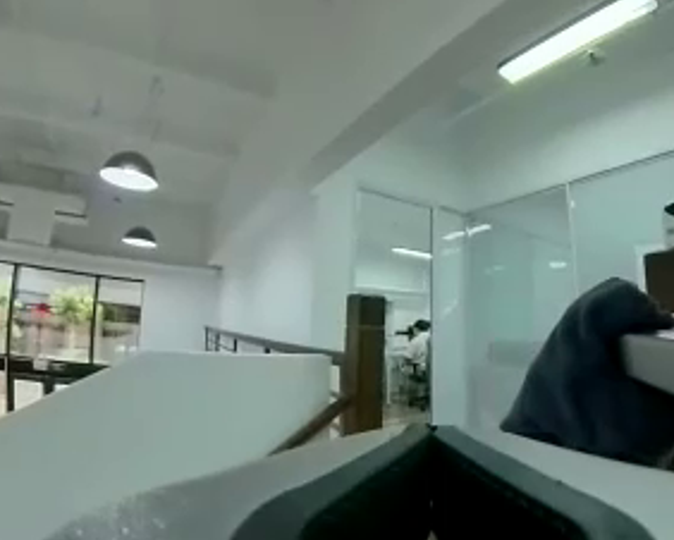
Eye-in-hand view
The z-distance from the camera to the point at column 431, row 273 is 11.0 feet.
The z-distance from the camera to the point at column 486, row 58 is 3.8 feet.
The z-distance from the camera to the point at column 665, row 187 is 5.9 feet.
